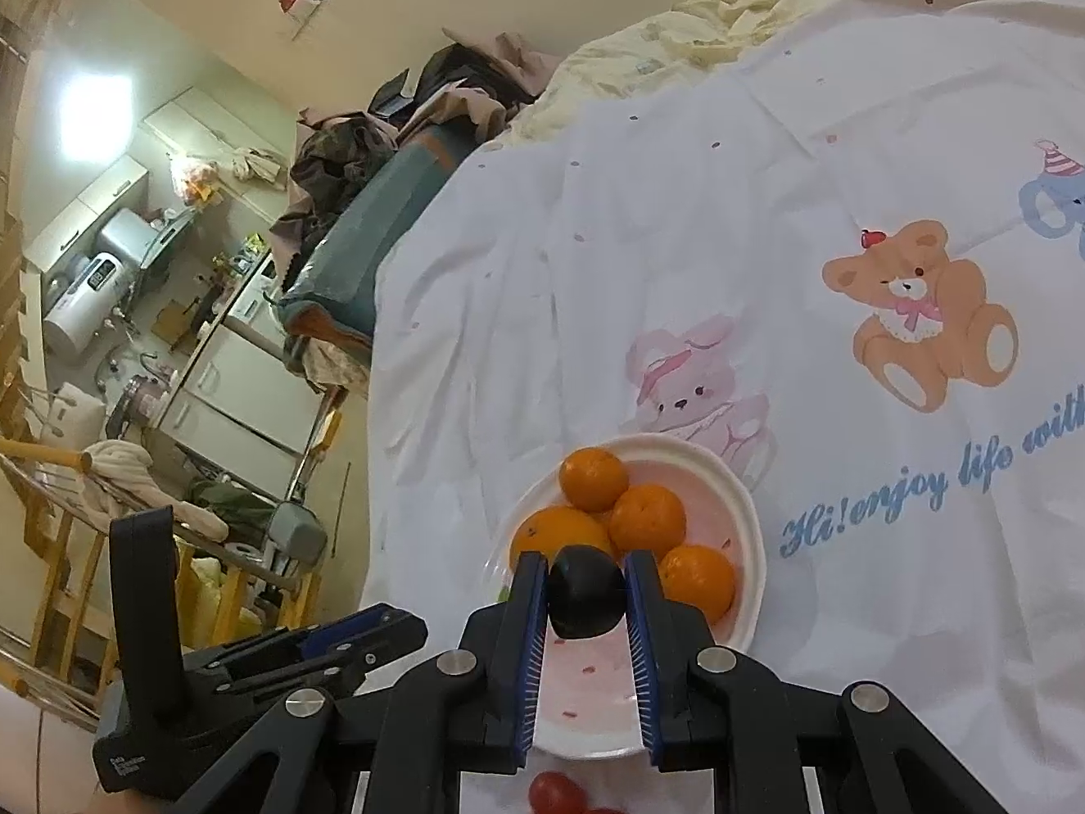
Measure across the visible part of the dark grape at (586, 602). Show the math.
Real span ≈ 2.2 cm
Endpoints: (586, 546), (586, 638)
Apparent span = 638 - 546 = 92 px
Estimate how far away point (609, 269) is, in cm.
43.5
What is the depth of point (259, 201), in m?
2.313
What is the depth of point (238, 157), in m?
2.139
